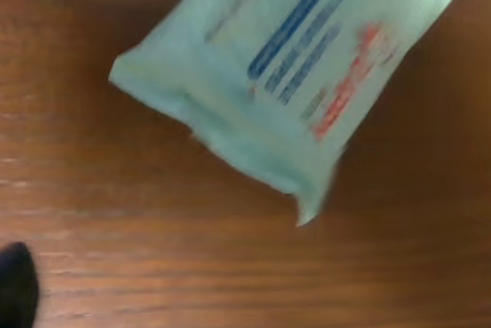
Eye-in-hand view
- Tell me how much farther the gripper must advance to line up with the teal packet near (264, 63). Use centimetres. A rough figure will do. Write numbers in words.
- nine centimetres
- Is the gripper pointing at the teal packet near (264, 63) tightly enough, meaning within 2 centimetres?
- yes
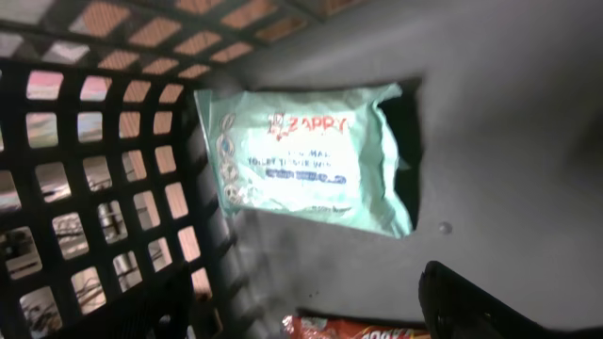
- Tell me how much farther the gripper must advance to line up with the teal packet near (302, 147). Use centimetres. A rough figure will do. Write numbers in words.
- eight centimetres
